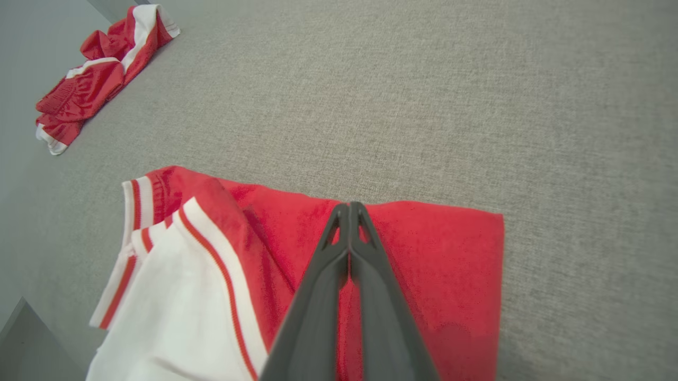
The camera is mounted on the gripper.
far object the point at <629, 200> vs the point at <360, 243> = The point at <629, 200>.
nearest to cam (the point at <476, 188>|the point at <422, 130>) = The point at <476, 188>.
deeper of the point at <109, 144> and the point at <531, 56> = The point at <109, 144>.
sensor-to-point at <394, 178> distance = 0.153 metres.
